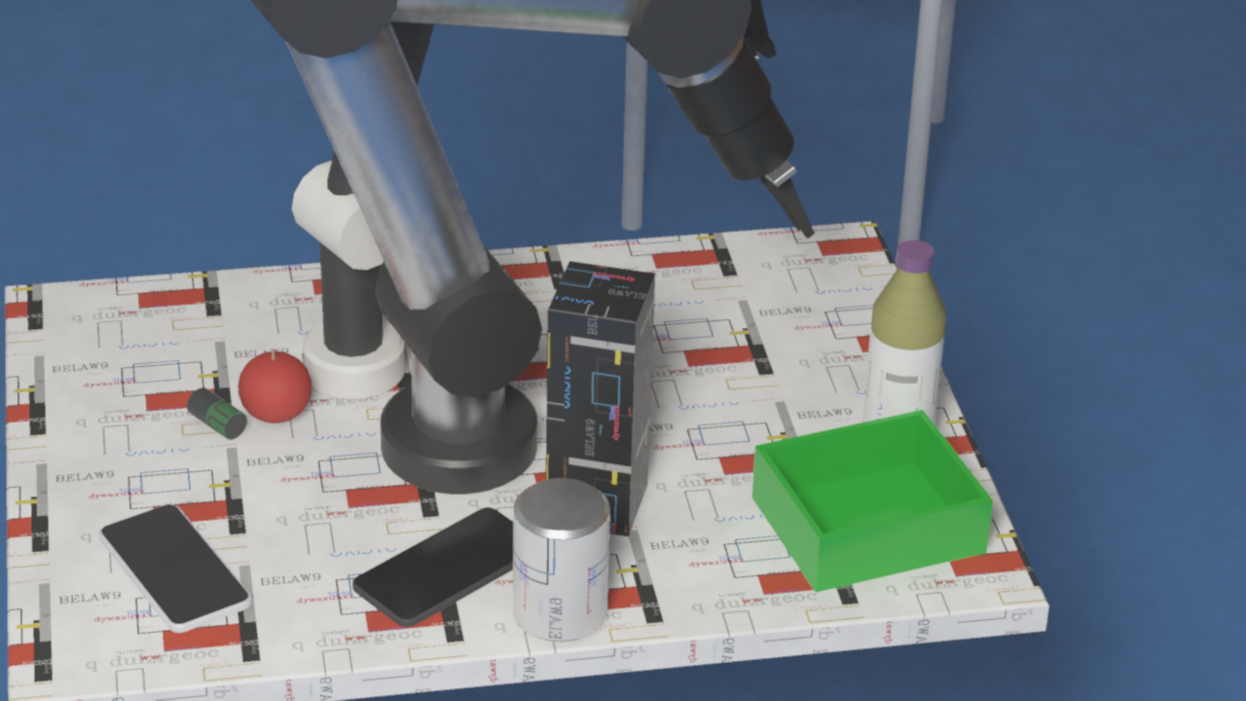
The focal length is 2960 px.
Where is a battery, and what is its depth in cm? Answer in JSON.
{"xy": [217, 413], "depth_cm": 249.4}
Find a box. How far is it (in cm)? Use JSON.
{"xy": [602, 384], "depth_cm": 232.6}
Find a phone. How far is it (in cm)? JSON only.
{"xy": [174, 568], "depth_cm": 234.9}
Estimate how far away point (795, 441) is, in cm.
243.0
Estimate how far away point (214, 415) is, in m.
2.495
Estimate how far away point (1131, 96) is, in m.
4.382
